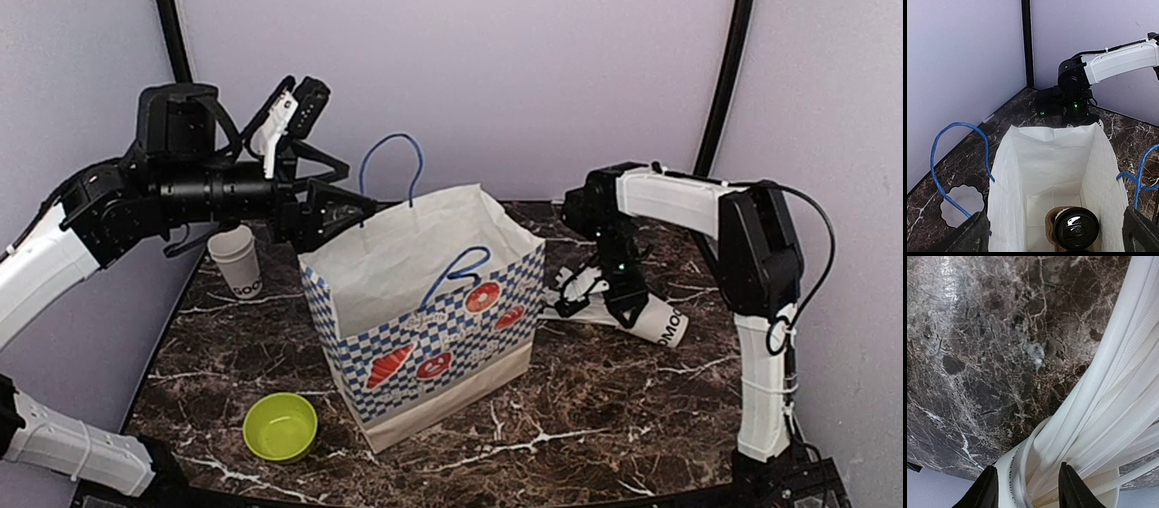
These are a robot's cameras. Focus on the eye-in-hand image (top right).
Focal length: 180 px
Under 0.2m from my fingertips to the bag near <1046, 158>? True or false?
False.
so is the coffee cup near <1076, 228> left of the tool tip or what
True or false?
False.
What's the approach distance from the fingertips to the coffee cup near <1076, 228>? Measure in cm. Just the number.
12.7
